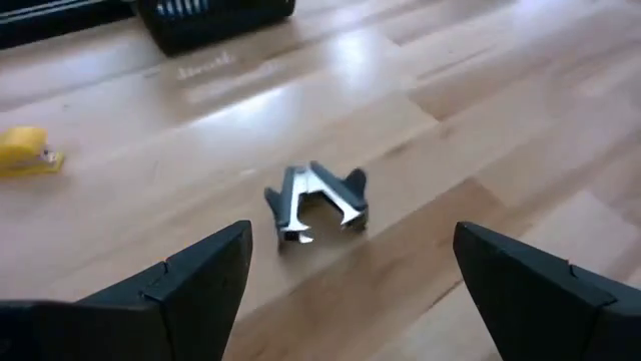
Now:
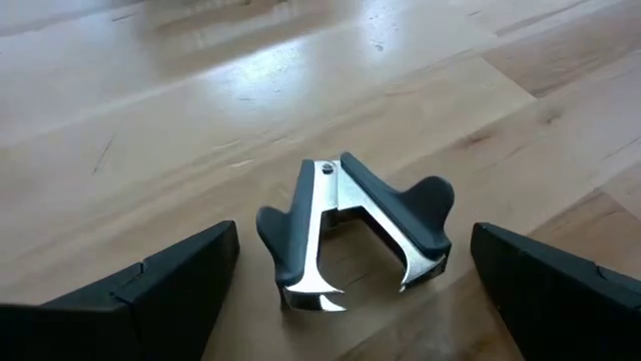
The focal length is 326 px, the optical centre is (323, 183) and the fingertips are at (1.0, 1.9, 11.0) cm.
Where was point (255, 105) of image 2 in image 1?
[252, 133]
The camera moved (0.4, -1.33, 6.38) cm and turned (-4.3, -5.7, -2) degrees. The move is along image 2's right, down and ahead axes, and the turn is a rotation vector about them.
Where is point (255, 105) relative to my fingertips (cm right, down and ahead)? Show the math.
In image 1: (252, 133)
Lens distortion: small
Corrected for the turn = (252, 133) rotated by (4.3, 5.7, 2) degrees = (287, 107)
Shift in x = 287 - 255 = 32 px
Pixels from centre = 287 - 323 = -36 px
Depth = (focal length * move right - pixels from centre * move ahead) / shift = (326 * 0.4 - (-36) * 6.38) / 32 = (130.4 - (-229.68)) / 32 = 360.08 / 32 = 11.3 cm
Right of the camera = (x - centre x) * depth / focal length = (255 - 323) * 11.3 / 326 = -2.4 cm
Down from the camera = (y - centre y) * depth / focal length = (105 - 183) * 11.3 / 326 = -2.7 cm
Offset = (right, down, depth) - fingertips = (-2.4, -2.7, 11.3) - (1.0, 1.9, 11.0) = (-3.4, -4.6, 0.3) cm
Would closing now pinch that exact spot? no
